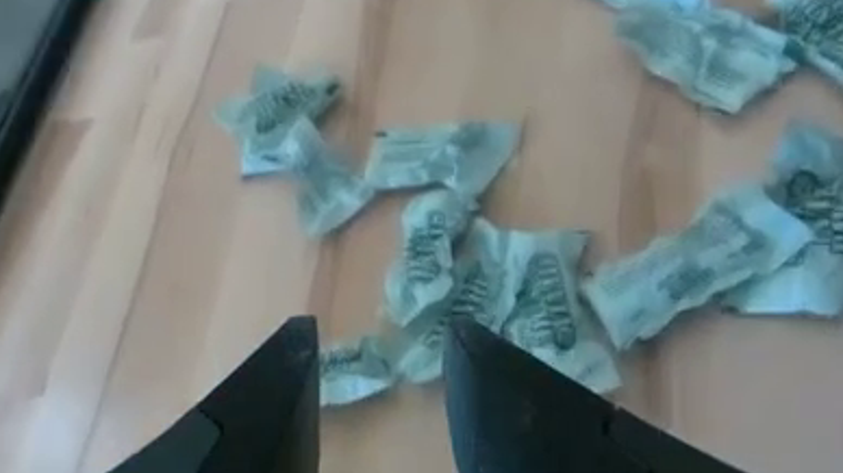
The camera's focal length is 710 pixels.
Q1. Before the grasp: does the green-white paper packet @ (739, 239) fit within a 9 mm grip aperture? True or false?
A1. False

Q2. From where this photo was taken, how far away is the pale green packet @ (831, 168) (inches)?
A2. About 7.2 in

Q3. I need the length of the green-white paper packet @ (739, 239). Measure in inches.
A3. About 2.1 in

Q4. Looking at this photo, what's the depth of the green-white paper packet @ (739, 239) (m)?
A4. About 0.185 m

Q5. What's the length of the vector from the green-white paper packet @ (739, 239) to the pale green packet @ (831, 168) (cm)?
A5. About 3.0 cm

